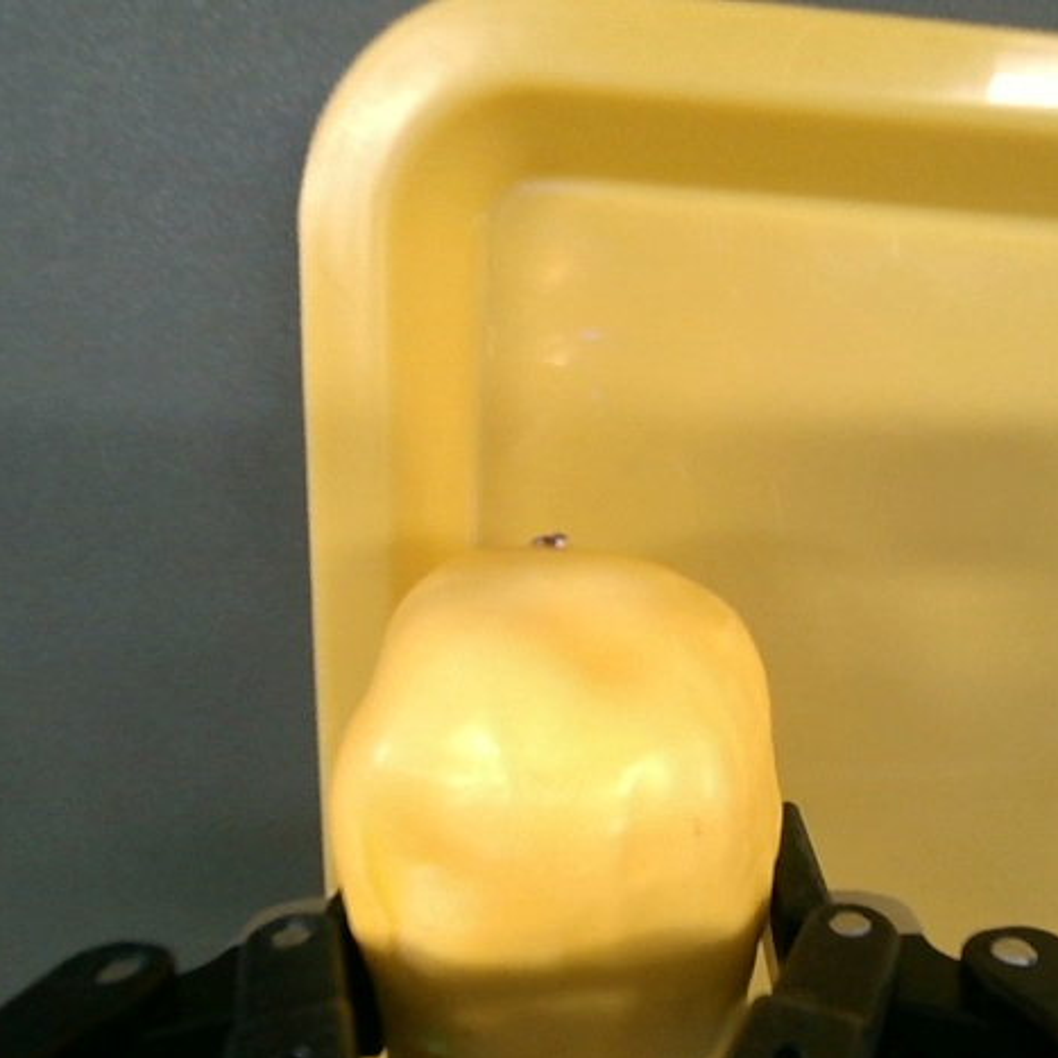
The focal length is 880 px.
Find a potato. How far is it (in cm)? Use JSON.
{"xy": [556, 782], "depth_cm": 11.1}
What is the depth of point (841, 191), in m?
0.161
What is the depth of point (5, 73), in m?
0.153
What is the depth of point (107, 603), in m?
0.182
